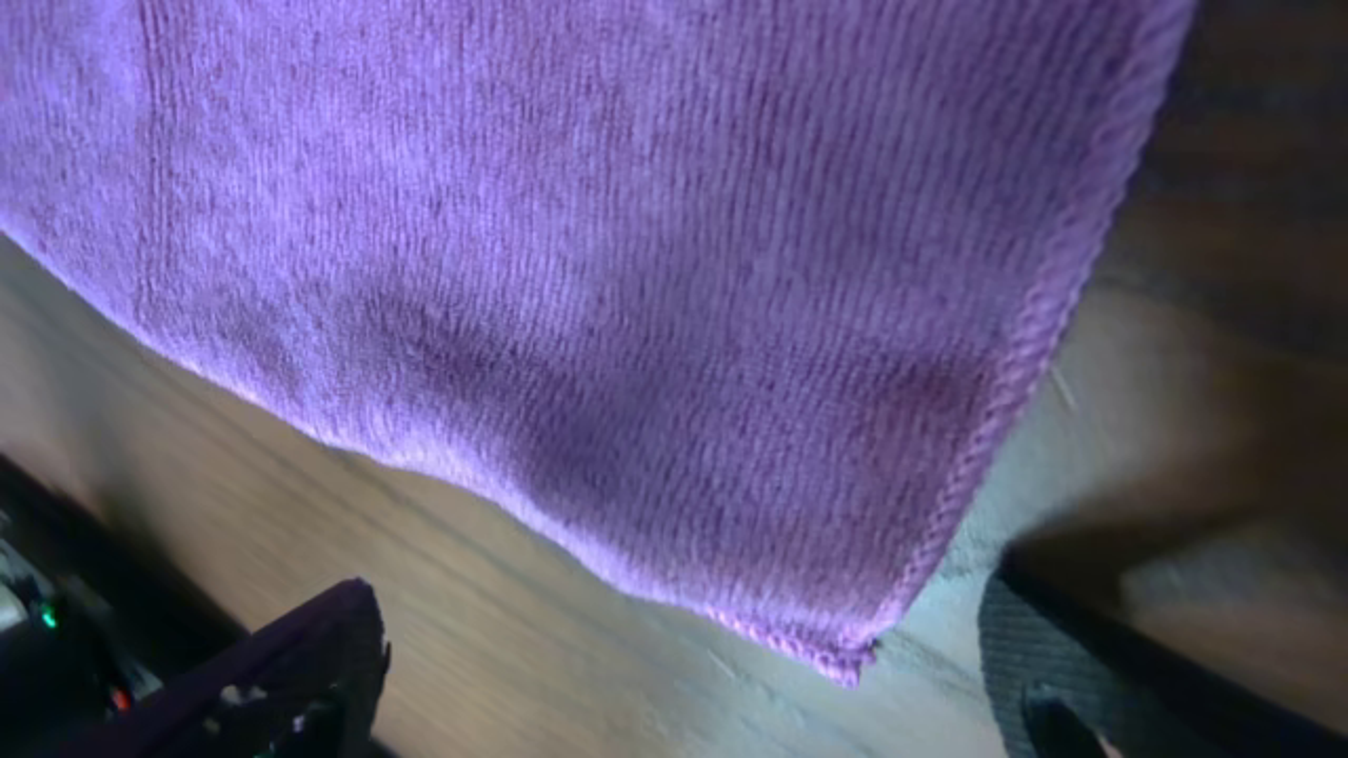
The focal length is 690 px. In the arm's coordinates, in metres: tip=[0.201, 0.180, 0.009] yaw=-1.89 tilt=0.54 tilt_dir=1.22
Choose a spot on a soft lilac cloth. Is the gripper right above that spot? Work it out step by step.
Soft lilac cloth: pixel (628, 255)
Going straight down, the gripper lands at: (703, 582)
Error right in the image: about -0.016 m
Error up in the image: about 0.046 m
Image right, in the arm's axes = (cos(yaw), sin(yaw)) = (cos(-1.89), sin(-1.89)) = (-0.314, -0.949)
Image up, in the arm's axes = (-sin(yaw), cos(yaw)) = (0.949, -0.314)
Move = error right * image right + error up * image up = -0.016 * (-0.314, -0.949) + 0.046 * (0.949, -0.314) = (0.049, 0.001) m
New position = tip + move = (0.201, 0.180) + (0.049, 0.001) = (0.250, 0.181) m
Distance to move = sqrt(0.049^2 + 0.001^2) = 0.049 m
Lined up (within 0.02 m)? 0.049 >= 0.02, so no
